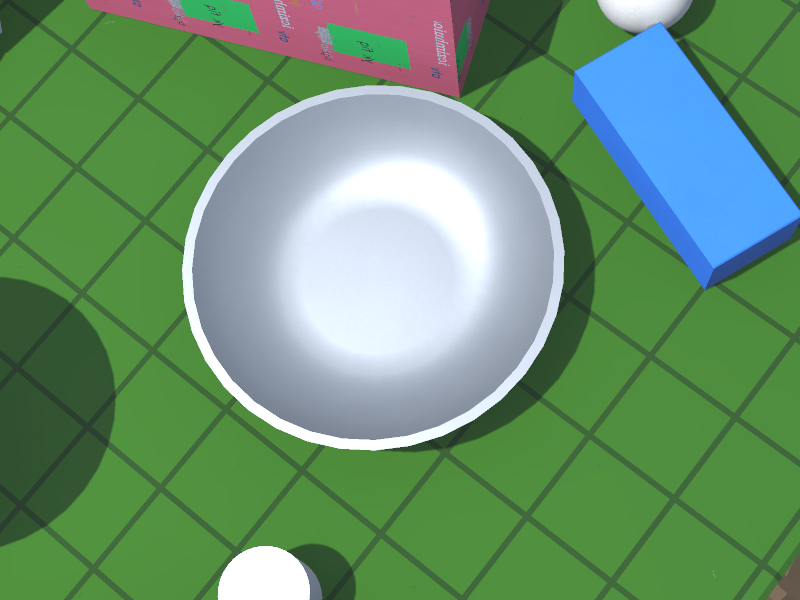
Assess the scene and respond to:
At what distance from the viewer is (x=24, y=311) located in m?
0.434

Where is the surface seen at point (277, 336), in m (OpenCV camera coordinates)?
(-0.037, 0.011, 0.418)

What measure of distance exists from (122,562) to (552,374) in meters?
0.140

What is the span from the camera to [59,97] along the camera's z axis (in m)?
0.455

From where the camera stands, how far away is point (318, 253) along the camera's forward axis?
1.400 feet

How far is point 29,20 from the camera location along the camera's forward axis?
1.522 ft

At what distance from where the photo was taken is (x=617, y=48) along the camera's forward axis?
419mm

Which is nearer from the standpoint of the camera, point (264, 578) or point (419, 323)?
point (264, 578)

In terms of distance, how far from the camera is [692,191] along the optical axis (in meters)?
0.403

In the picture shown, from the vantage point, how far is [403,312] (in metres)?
0.419

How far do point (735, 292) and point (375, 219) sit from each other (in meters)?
0.113

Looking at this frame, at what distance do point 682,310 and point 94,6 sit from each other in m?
0.218

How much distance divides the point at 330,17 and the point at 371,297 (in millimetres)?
86

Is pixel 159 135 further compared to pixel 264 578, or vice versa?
pixel 159 135

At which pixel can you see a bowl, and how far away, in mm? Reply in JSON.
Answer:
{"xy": [373, 267], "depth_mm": 424}

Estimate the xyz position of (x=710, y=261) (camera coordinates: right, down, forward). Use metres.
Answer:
(0.090, -0.011, 0.397)

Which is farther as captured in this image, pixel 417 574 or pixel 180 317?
pixel 180 317

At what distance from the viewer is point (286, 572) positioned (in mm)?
378
